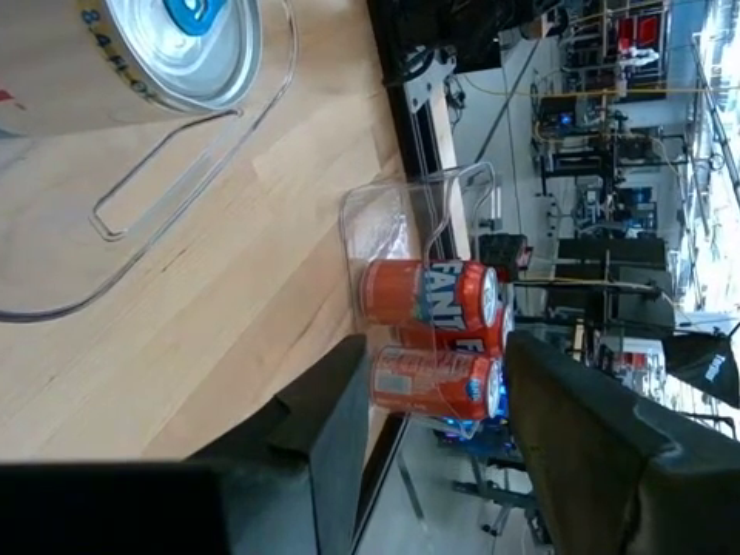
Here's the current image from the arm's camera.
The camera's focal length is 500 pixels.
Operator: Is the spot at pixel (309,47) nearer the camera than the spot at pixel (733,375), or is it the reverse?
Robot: spot at pixel (309,47)
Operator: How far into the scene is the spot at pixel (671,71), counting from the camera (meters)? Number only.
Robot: 3.96
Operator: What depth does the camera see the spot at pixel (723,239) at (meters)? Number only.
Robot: 3.93
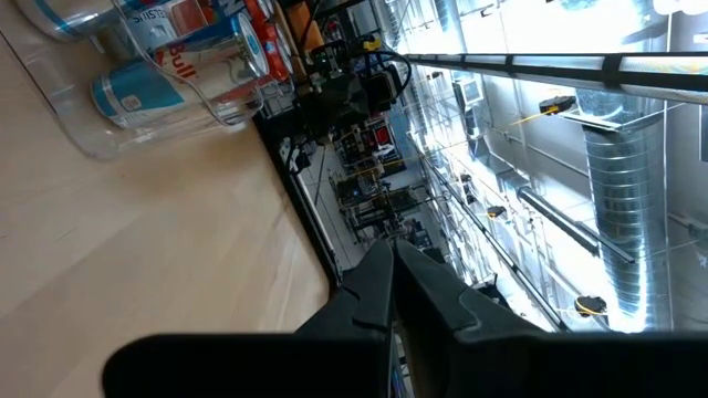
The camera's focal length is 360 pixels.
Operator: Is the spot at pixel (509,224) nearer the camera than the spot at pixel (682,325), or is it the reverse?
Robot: spot at pixel (682,325)
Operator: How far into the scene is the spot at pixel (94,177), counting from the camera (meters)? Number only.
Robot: 0.27
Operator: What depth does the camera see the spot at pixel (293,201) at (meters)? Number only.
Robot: 0.78
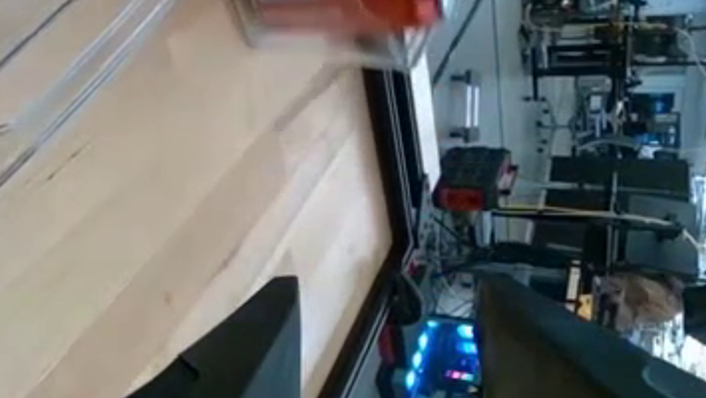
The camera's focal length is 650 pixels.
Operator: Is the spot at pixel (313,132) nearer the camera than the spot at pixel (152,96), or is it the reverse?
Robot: spot at pixel (152,96)
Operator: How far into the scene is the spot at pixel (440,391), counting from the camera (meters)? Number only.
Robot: 2.74
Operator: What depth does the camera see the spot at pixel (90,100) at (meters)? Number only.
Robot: 0.30
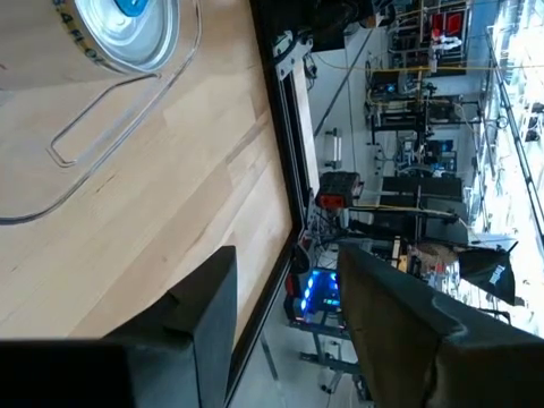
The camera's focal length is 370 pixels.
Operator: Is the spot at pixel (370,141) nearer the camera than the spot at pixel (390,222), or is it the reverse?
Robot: spot at pixel (390,222)
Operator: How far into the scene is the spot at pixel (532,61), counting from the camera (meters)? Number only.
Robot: 3.97
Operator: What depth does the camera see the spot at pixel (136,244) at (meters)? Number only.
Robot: 0.33
